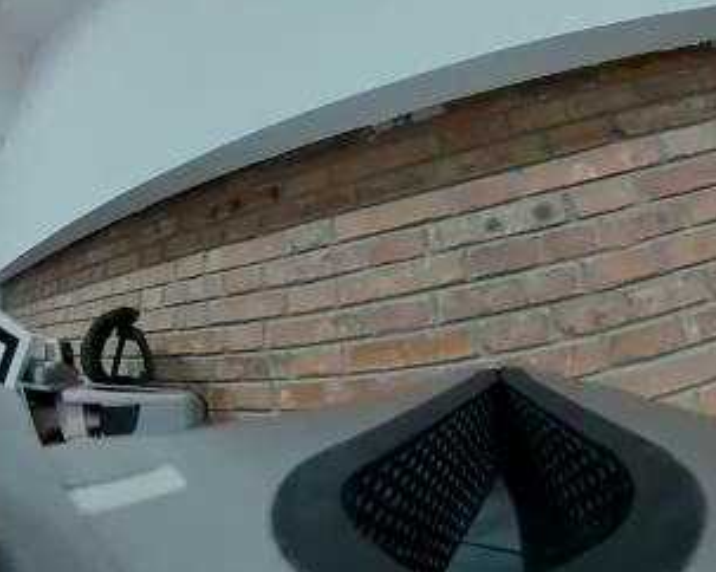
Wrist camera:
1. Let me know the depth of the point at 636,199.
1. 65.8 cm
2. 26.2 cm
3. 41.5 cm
3.
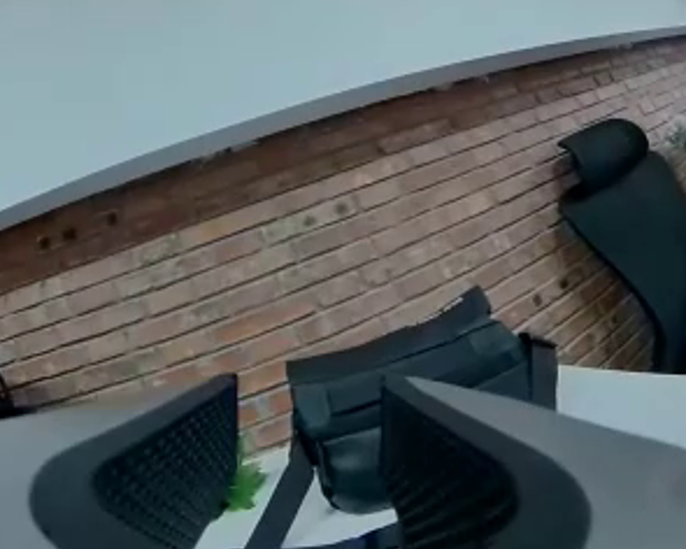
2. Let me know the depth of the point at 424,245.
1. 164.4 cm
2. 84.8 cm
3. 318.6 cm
2.
